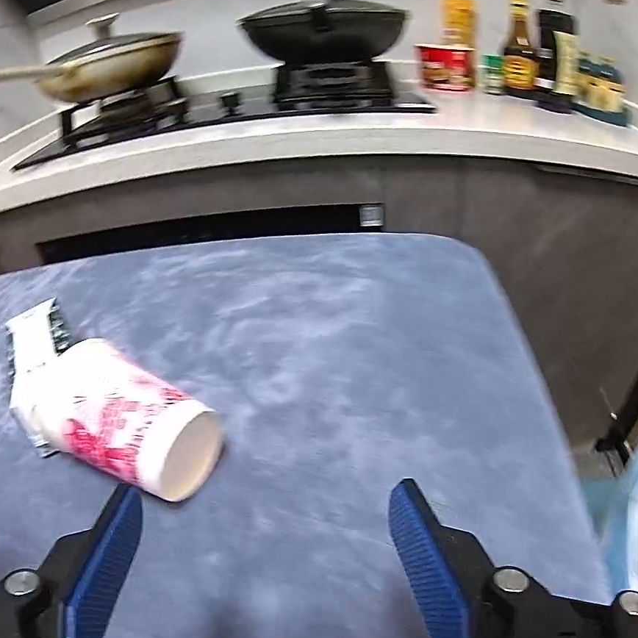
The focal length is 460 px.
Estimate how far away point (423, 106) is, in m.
0.597
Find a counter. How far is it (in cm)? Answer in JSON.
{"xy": [337, 141], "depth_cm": 56.0}
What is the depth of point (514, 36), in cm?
68.1
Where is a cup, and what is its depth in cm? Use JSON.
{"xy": [131, 428], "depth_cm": 21.1}
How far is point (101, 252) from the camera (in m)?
0.731
